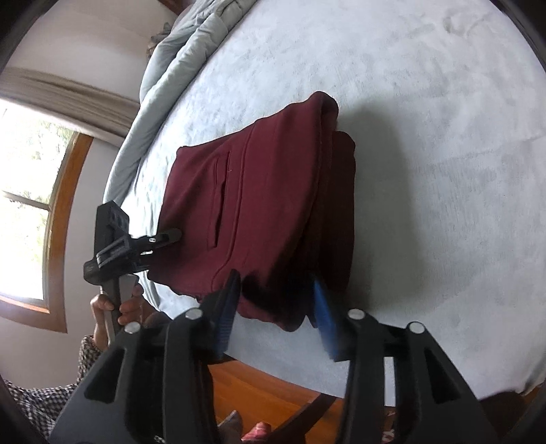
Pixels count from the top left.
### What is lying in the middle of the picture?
It is a piece of clothing that looks like a pair of pants.

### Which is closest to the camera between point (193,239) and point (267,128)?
point (267,128)

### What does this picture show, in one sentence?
A dark maroon garment lies folded on a bed with a pale sheet, with black gripper jaws at the bottom and a hand holding a black device at the left.

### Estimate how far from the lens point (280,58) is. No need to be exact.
32cm

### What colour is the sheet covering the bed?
Pale grey or white

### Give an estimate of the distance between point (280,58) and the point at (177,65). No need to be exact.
58cm

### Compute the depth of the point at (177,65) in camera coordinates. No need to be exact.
60cm

